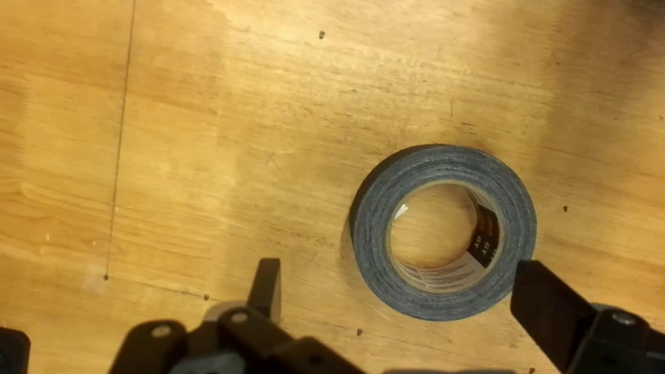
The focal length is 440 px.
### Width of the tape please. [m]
0.129

